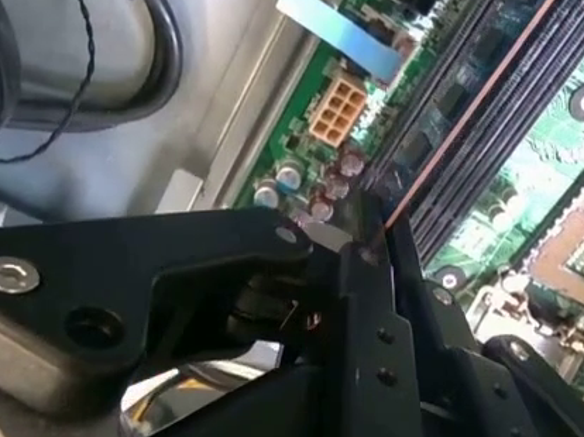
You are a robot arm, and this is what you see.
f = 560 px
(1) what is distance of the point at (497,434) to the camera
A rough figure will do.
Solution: Roughly 76 mm.
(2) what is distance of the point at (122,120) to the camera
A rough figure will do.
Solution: Roughly 185 mm.
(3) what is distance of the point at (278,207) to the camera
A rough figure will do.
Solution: Roughly 181 mm.
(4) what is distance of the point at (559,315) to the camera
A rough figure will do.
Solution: Roughly 197 mm.
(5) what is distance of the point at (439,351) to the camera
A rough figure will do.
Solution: Roughly 100 mm.
